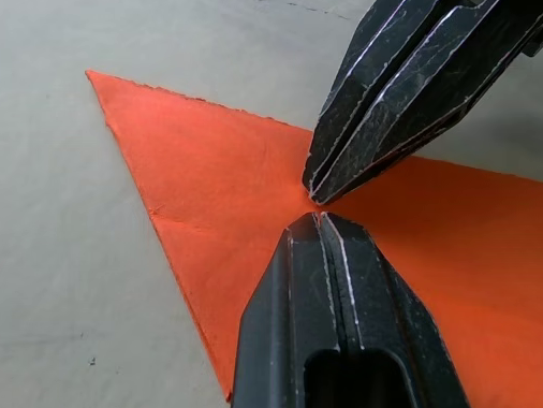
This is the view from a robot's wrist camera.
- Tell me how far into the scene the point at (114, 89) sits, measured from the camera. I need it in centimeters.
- 12.1 cm
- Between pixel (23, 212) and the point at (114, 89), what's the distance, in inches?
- 1.6 in
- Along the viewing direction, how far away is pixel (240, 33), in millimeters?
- 135 mm
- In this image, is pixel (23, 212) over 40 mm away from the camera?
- yep
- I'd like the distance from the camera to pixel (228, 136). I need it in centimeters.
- 11.3 cm
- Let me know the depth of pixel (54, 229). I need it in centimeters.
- 10.0 cm
